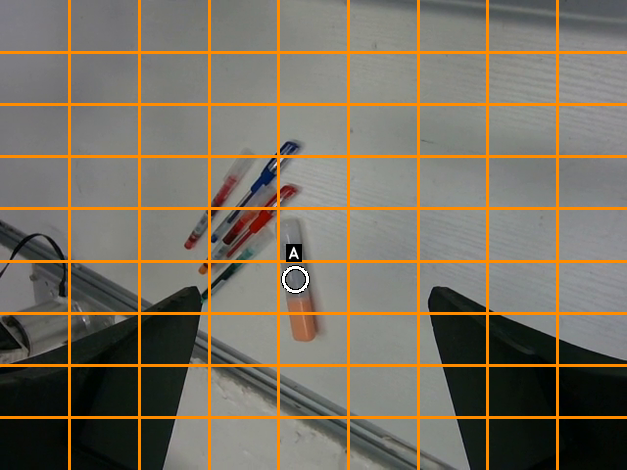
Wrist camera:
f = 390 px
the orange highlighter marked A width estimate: 0.026m.
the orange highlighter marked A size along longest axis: 0.117m.
